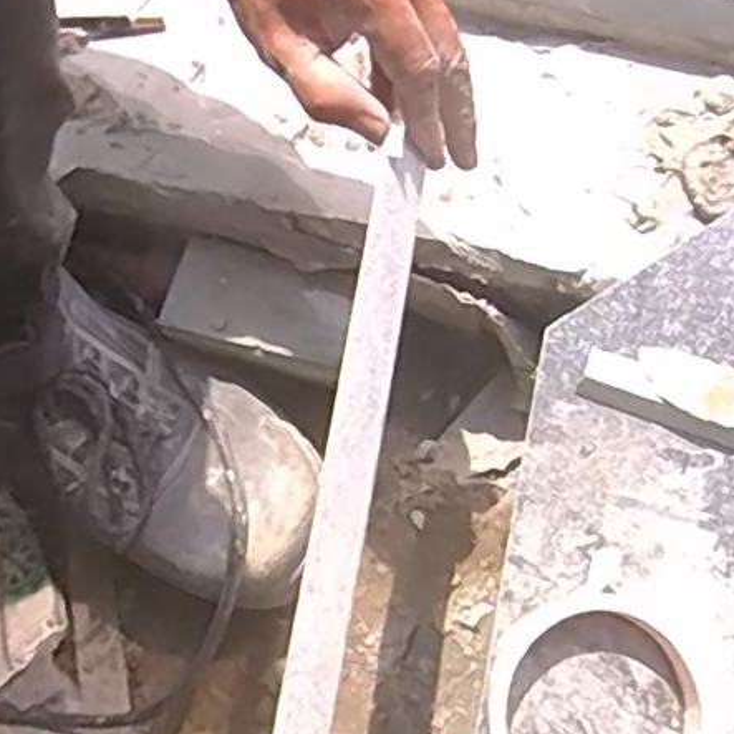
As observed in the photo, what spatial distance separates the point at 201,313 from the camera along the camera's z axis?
515mm

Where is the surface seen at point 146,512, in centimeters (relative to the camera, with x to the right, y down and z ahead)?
(-11.0, 7.2, 50.0)

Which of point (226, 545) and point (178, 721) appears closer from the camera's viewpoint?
point (226, 545)

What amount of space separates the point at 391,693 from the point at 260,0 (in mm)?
364

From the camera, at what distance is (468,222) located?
1.585 ft

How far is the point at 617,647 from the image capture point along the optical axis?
39.6cm

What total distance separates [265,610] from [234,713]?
0.178 ft

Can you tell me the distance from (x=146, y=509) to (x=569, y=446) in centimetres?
22.1

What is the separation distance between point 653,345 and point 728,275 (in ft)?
0.18

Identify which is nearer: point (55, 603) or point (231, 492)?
point (231, 492)

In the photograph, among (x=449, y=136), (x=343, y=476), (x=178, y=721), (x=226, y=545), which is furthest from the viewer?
(x=178, y=721)

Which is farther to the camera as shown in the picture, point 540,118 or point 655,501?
point 540,118

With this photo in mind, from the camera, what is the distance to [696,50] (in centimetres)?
49.9

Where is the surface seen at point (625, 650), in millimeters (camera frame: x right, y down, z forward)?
(109, 117, 396)

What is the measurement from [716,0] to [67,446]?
0.42 meters

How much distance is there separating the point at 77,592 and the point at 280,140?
282mm

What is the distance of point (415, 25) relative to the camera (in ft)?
1.11

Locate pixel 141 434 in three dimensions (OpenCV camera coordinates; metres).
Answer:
(-0.114, 0.032, 0.499)

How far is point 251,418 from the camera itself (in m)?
0.52

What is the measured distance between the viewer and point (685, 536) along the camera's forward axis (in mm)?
406

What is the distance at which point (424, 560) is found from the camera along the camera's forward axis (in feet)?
1.77

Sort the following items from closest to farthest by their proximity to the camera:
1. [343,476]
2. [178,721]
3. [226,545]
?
[343,476] → [226,545] → [178,721]

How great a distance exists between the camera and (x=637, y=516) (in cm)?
40.8
